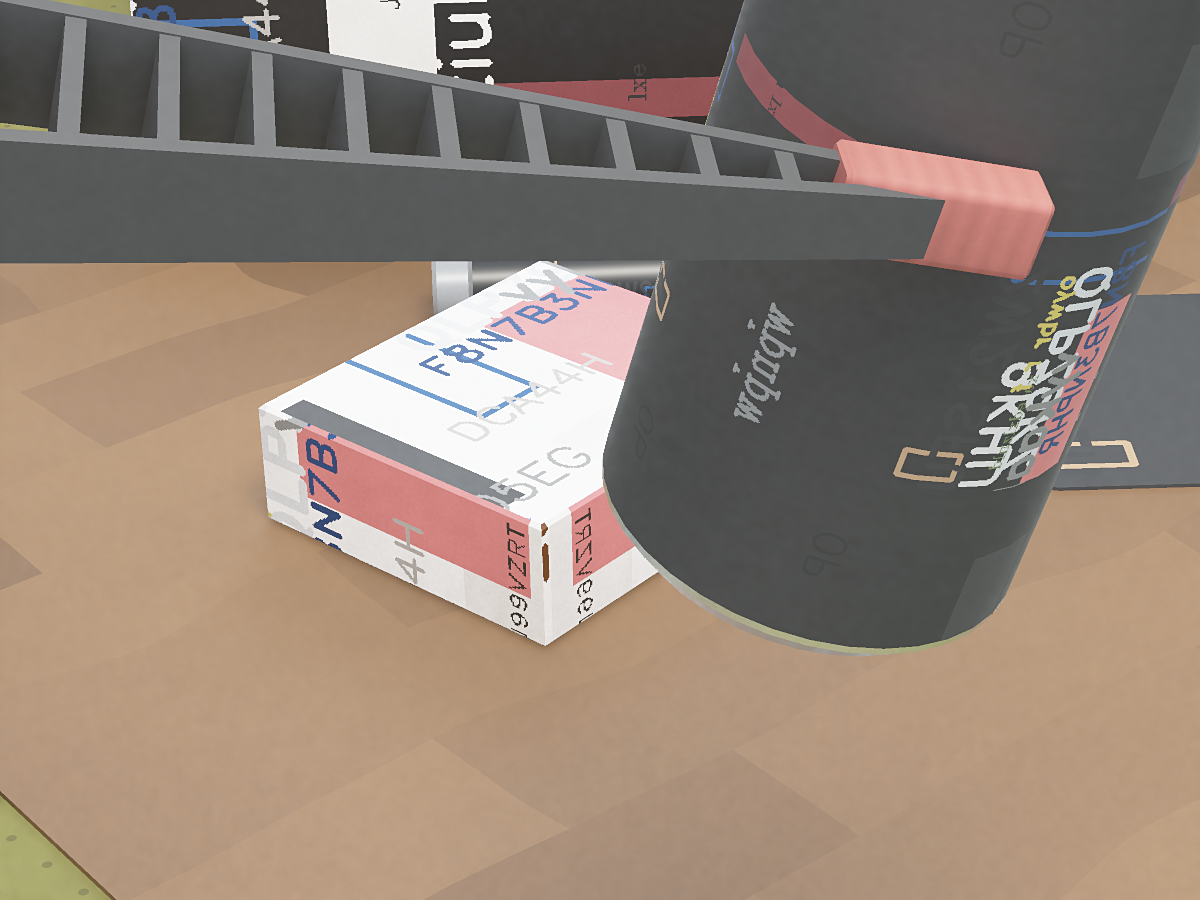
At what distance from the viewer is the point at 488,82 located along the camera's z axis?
704 millimetres

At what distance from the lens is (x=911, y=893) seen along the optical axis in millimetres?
461

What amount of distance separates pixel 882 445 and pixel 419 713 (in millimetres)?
215

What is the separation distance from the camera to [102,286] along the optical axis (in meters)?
0.663

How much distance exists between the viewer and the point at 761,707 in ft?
1.666

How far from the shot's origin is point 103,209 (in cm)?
24.8

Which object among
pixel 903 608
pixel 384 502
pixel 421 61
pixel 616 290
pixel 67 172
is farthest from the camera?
pixel 421 61

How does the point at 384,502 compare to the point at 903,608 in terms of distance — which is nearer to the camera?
the point at 903,608

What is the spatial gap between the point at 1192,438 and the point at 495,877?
0.661 feet

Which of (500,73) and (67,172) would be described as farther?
(500,73)

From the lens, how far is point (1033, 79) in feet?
0.925

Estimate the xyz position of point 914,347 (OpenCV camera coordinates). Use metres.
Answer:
(0.034, -0.011, 0.302)

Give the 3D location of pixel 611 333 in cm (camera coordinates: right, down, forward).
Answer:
(0.2, -2.4, 57.9)

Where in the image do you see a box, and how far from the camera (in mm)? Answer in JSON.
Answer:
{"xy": [473, 452], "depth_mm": 537}

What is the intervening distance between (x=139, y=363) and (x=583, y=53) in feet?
0.481

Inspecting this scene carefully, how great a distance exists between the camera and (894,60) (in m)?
0.285

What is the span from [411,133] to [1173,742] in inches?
10.50

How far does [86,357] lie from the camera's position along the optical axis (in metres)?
0.632
